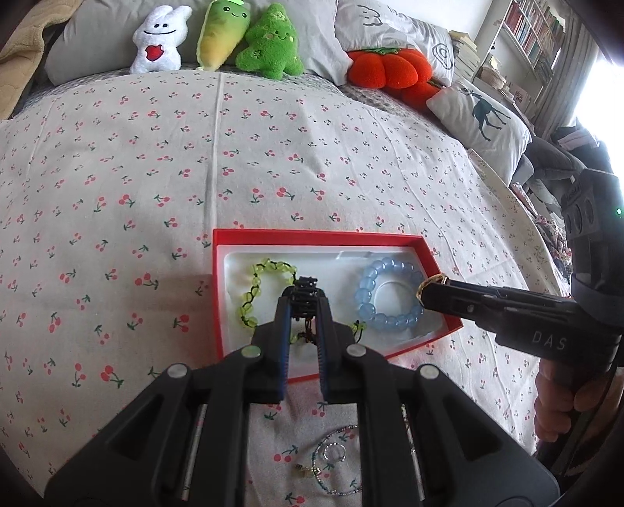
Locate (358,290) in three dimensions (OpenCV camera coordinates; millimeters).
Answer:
(40, 31, 163)

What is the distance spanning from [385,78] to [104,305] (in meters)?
0.84

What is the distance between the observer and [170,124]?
23.9cm

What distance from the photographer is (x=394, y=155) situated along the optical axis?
1.229 ft

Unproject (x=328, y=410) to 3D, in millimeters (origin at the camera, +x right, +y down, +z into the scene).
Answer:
(19, 116, 139)

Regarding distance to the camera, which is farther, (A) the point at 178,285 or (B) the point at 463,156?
(B) the point at 463,156

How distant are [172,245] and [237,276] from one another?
72 millimetres

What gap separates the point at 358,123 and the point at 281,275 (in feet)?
1.09

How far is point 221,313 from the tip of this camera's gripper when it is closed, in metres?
0.04

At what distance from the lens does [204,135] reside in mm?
254

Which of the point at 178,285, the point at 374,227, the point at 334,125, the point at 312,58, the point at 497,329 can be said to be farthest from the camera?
the point at 312,58

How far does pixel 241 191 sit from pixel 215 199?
0.089ft

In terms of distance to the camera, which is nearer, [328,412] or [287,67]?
[328,412]

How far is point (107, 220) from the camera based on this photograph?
159 millimetres

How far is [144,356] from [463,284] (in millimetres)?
229

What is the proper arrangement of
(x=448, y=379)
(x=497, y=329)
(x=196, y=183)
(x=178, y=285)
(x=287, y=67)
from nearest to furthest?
1. (x=448, y=379)
2. (x=497, y=329)
3. (x=178, y=285)
4. (x=196, y=183)
5. (x=287, y=67)

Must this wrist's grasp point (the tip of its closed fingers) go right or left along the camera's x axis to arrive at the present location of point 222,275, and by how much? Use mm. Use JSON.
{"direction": "left", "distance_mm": 46}

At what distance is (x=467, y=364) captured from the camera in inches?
7.36

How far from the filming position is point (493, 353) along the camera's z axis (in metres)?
0.21

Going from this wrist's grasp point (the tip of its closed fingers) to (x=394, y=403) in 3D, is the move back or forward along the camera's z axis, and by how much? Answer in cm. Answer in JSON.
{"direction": "back", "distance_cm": 7.9}

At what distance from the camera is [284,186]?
0.24 m

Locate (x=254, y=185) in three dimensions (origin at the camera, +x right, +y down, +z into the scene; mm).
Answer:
(-46, -60, 229)

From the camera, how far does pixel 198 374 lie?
69mm

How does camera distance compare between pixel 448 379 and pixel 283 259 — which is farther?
pixel 283 259

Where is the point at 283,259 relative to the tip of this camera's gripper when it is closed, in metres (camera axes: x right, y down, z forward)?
(-0.012, -0.025, 0.028)

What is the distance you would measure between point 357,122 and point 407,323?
340mm

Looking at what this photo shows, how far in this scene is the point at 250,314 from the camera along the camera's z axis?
13.1cm
